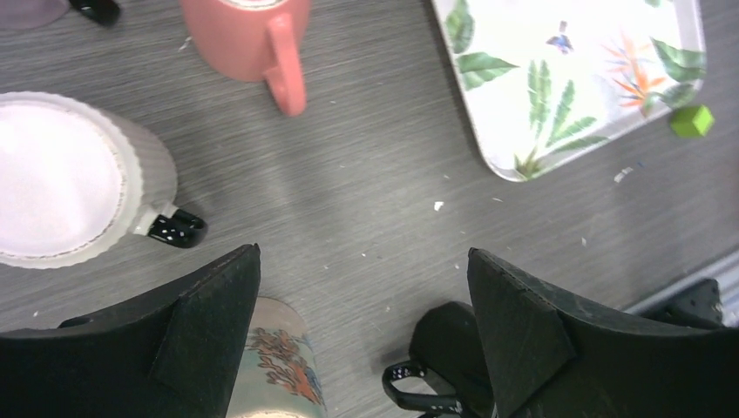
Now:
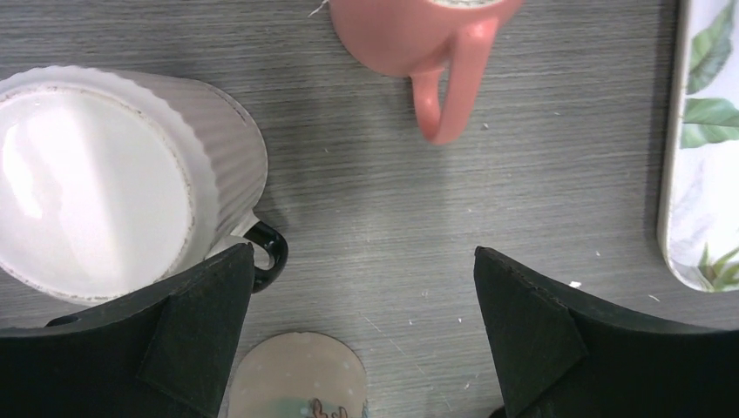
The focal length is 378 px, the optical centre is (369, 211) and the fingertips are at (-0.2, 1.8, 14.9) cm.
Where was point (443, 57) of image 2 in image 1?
[271, 49]
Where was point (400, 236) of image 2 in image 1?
[295, 199]
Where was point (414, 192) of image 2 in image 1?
[296, 163]
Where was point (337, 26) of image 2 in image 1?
[201, 53]
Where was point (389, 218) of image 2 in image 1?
[283, 187]
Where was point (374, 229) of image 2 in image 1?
[273, 198]
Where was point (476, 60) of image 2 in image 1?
[286, 43]
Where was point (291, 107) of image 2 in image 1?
[183, 119]
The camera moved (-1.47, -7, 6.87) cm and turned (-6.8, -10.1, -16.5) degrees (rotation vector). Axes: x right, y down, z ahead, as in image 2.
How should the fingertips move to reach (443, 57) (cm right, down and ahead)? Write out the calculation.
Match in image 1: (271, 49)
Lens distortion: small
Without the rotation = (271, 49) rotated by (6.8, 10.1, 16.5) degrees = (393, -16)
Parallax in y = -16 - 57 = -73 px
Pixels from centre = -16 - 211 = -227 px
Depth = (focal length * move down - pixels from centre * move ahead) / parallax = (378 * (-7) - (-227) * 6.87) / (-73) = (-2646 - (-1559.49)) / (-73) = -1086.51 / (-73) = 14.9 cm
Right of the camera = (x - centre x) * depth / focal length = (443 - 369) * 14.9 / 378 = 2.9 cm
Down from the camera = (y - centre y) * depth / focal length = (57 - 211) * 14.9 / 378 = -6.1 cm
From the fingertips = (right, down, depth) - fingertips = (2.9, -6.1, 14.9) - (-0.2, 1.8, 14.9) = (3.1, -7.9, 0.0) cm
If I closed now, would that point be between the fingertips? no
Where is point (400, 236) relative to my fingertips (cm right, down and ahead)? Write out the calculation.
Match in image 1: (295, 199)
Lens distortion: small
Without the rotation = (295, 199) rotated by (6.8, 10.1, 16.5) degrees = (374, 144)
Parallax in y = 144 - 236 = -92 px
Pixels from centre = 144 - 211 = -67 px
Depth = (focal length * move down - pixels from centre * move ahead) / parallax = (378 * (-7) - (-67) * 6.87) / (-92) = (-2646 - (-460.29)) / (-92) = -2185.71 / (-92) = 23.8 cm
Right of the camera = (x - centre x) * depth / focal length = (400 - 369) * 23.8 / 378 = 2.0 cm
Down from the camera = (y - centre y) * depth / focal length = (236 - 211) * 23.8 / 378 = 1.6 cm
From the fingertips = (right, down, depth) - fingertips = (2.0, 1.6, 23.8) - (-0.2, 1.8, 14.9) = (2.2, -0.2, 8.9) cm
If I closed now, would that point be between the fingertips? no
